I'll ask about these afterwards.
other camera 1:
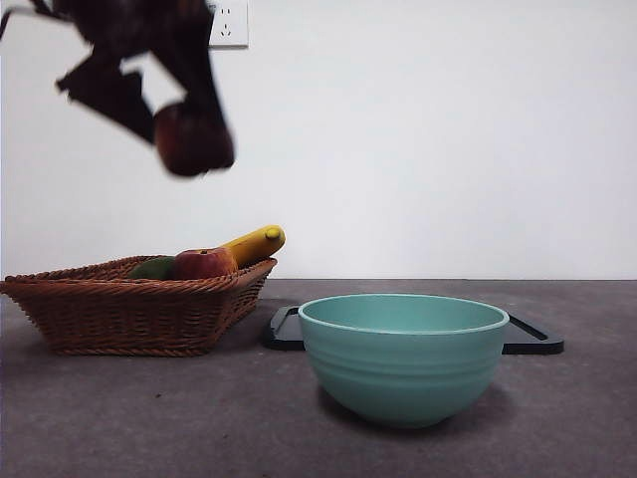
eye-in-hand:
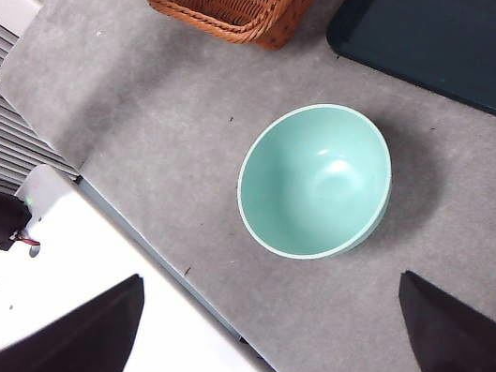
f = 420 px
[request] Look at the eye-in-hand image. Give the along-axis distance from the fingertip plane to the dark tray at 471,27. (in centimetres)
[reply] 26.3 cm along the approach axis.
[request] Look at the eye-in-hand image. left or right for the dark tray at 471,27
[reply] My answer: right.
